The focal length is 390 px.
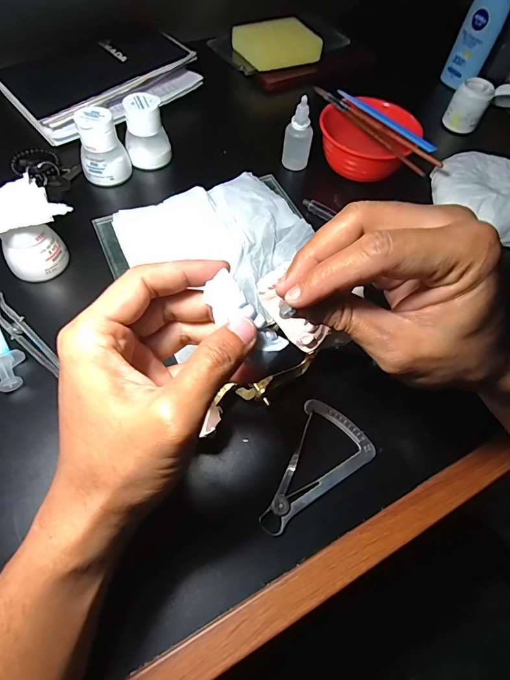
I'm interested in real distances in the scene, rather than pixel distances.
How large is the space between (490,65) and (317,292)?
62.9cm

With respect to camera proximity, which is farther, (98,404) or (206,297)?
(206,297)

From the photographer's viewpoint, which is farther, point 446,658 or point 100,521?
point 446,658

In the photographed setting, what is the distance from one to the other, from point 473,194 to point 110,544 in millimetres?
437

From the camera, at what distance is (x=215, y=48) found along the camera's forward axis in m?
0.57

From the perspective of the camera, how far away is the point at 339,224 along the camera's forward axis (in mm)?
190

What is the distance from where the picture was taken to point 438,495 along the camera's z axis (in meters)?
0.28

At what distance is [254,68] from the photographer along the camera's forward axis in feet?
1.77

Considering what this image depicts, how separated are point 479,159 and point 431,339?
362mm

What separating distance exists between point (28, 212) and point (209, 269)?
197mm

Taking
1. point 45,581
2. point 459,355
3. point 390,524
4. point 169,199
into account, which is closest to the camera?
point 45,581

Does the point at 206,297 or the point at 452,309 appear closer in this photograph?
the point at 452,309

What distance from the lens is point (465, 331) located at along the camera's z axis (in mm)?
180

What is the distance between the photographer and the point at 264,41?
53.5 centimetres

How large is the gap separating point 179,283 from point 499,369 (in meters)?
0.17

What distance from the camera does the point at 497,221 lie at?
389 mm

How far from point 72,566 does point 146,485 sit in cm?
4.5

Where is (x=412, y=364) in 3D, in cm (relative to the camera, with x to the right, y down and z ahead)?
(7.7, 1.2, 19.1)

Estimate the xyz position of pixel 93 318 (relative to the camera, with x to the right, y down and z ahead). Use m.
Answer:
(-0.076, -0.010, 0.182)

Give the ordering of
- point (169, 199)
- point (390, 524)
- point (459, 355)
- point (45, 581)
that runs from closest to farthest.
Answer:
1. point (45, 581)
2. point (459, 355)
3. point (390, 524)
4. point (169, 199)

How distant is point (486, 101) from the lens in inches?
18.80

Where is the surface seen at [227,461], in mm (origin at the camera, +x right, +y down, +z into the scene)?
(-20, 90, 287)

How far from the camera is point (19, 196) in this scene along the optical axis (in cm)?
31.2
